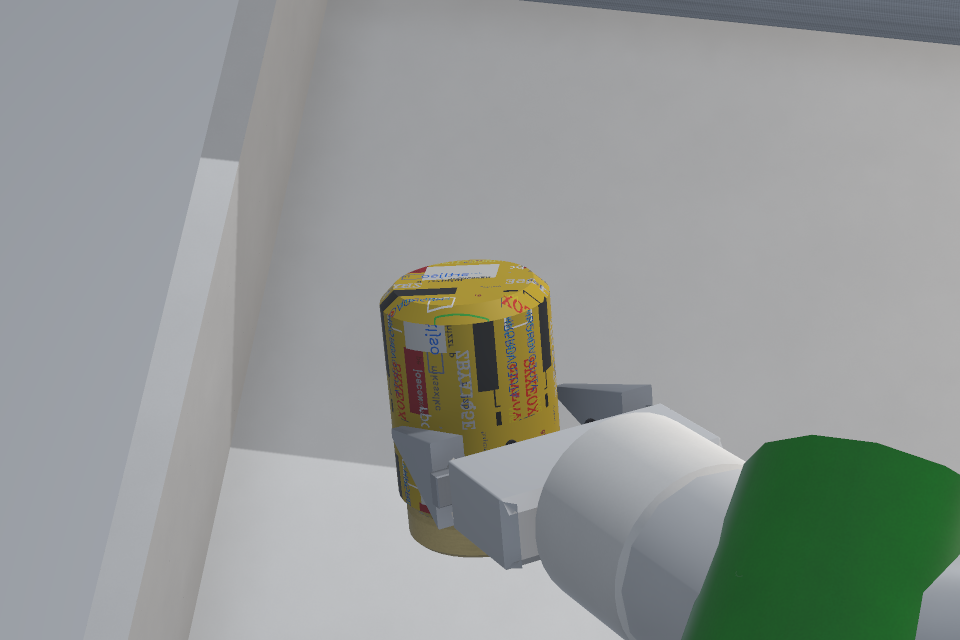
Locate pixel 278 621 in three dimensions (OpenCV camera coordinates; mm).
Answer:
(-104, 156, 1047)

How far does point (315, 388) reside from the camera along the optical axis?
3.639ft

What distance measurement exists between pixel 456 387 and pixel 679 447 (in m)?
0.134

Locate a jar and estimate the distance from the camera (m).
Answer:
[467, 367], 0.788 m

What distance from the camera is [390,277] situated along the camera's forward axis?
3.742 ft

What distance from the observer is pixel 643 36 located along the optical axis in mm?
1214

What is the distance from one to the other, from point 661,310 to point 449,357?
1.175ft

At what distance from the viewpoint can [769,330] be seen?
1.120m

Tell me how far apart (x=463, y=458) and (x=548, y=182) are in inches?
17.46

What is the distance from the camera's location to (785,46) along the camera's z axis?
3.966ft

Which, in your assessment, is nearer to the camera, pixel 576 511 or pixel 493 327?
pixel 576 511

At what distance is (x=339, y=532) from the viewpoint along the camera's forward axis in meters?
1.069

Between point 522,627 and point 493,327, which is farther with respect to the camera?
point 522,627

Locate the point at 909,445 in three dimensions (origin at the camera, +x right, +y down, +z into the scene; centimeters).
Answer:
(23.0, 6.7, 108.6)

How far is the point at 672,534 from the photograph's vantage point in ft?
2.117

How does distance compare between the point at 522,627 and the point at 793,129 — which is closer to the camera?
the point at 522,627

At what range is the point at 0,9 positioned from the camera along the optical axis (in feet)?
7.883

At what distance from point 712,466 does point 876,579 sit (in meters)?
0.099
